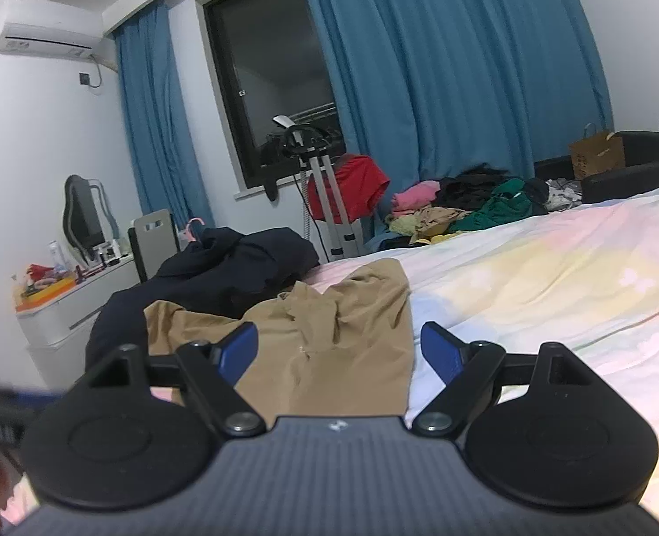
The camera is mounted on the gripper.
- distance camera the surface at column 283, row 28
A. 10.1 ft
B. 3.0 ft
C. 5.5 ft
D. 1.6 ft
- C
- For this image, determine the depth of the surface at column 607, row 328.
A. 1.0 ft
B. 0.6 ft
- A
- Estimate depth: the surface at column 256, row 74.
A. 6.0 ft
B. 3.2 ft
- A
